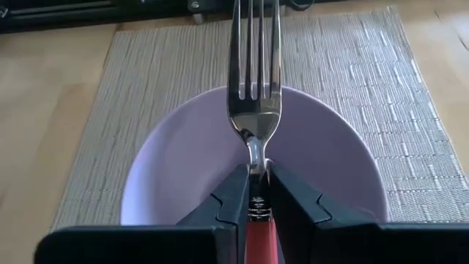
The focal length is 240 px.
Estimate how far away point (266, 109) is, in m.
0.106
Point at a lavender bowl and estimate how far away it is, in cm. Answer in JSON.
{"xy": [193, 150], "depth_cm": 17.3}
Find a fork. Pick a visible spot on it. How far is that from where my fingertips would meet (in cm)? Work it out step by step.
Where the fingertips would meet: pixel (260, 173), depth ~ 10.9 cm
Fork: pixel (254, 110), depth ~ 10.6 cm
Ahead = object depth - fingertip depth = 10.6 - 10.9 = -0.3 cm
Right of the fingertips ~ -0.3 cm
Down from the fingertips ~ -2.8 cm
Total distance = sqrt(ahead**2 + right**2 + down**2) = sqrt((-0.3)**2 + (-0.3)**2 + (-2.8)**2) = 2.8 cm
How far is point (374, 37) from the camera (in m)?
0.269
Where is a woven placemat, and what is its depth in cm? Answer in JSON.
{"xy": [347, 59], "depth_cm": 26.0}
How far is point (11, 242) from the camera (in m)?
0.208
